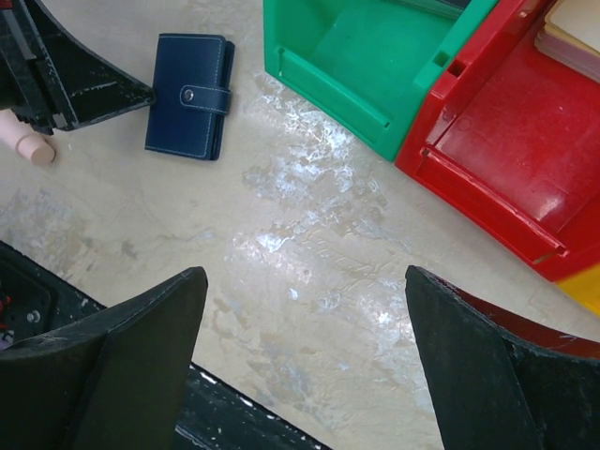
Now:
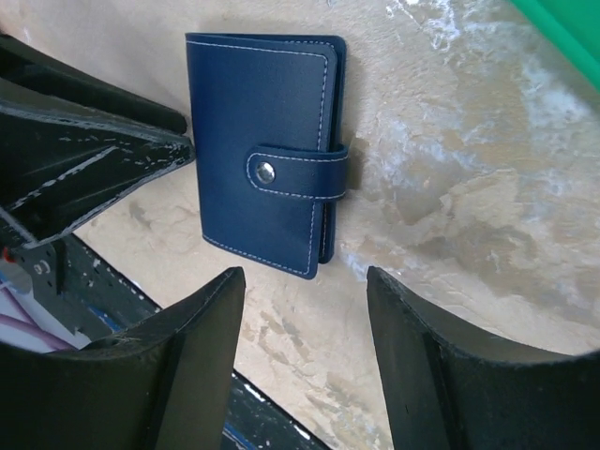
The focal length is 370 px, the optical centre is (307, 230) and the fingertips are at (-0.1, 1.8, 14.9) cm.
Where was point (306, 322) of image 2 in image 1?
[243, 295]
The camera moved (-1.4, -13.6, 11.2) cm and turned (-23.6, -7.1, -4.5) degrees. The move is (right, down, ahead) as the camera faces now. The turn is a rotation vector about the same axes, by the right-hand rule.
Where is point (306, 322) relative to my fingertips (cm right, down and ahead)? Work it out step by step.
Match in image 1: (243, 295)
Lens distortion: small
Corrected for the turn = (243, 295) rotated by (23.6, 7.1, 4.5) degrees = (291, 137)
Disparity in y = 137 - 322 = -185 px
Pixels from centre = 137 - 230 = -93 px
Depth = (focal length * move down - pixels from centre * move ahead) / disparity = (370 * (-13.6) - (-93) * 11.2) / (-185) = (-5032 - (-1041.6)) / (-185) = -3990.4 / (-185) = 21.6 cm
Right of the camera = (x - centre x) * depth / focal length = (306 - 307) * 21.6 / 370 = -0.1 cm
Down from the camera = (y - centre y) * depth / focal length = (322 - 230) * 21.6 / 370 = 5.4 cm
From the fingertips = (right, down, depth) - fingertips = (-0.1, 5.4, 21.6) - (-0.1, 1.8, 14.9) = (0.0, 3.6, 6.7) cm
Is that point where the fingertips would close? no
